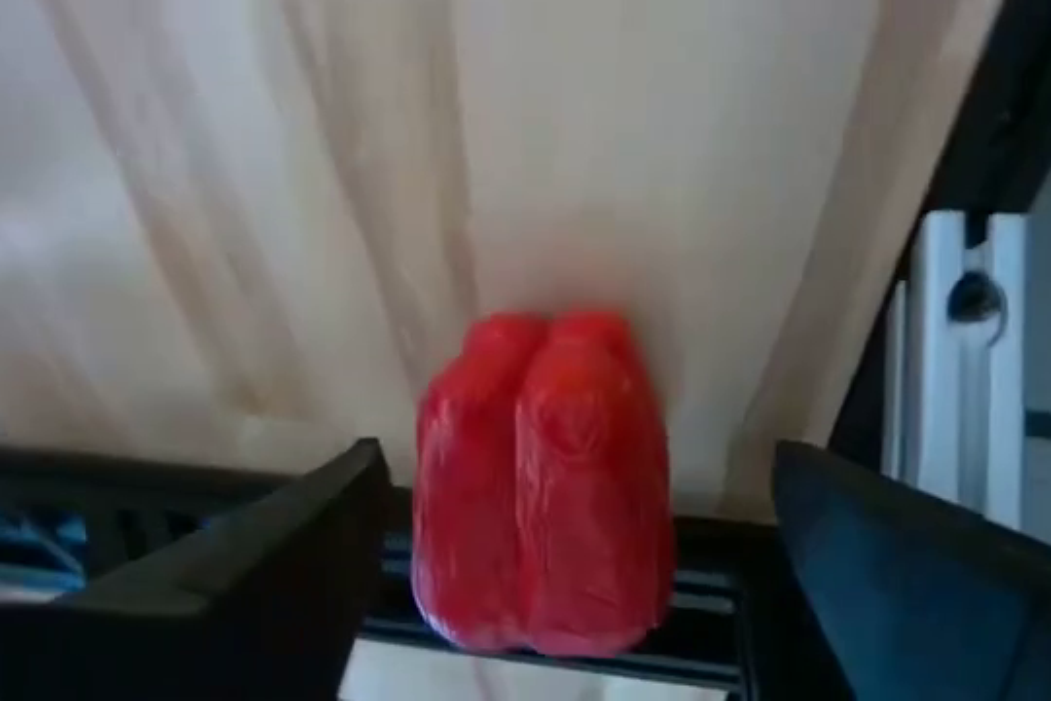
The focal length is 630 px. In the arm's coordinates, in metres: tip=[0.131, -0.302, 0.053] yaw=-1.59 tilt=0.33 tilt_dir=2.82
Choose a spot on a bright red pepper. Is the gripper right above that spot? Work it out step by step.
Bright red pepper: pixel (542, 485)
Spot straight below the gripper: (587, 414)
Offset right in the image ~ -0.008 m
Offset up in the image ~ -0.011 m
Image right, in the arm's axes = (cos(yaw), sin(yaw)) = (cos(-1.59), sin(-1.59)) = (-0.019, -1.000)
Image up, in the arm's axes = (-sin(yaw), cos(yaw)) = (1.000, -0.019)
Move = offset right * image right + offset up * image up = -0.008 * (-0.019, -1.000) + (-0.011) * (1.000, -0.019) = (-0.011, 0.008) m
Goal = tip + move = (0.131, -0.302) + (-0.011, 0.008) = (0.120, -0.294) m
Distance to move = sqrt((-0.011)**2 + 0.008**2) = 0.014 m
Lined up (within 0.02 m)? 0.014 < 0.02, so yes
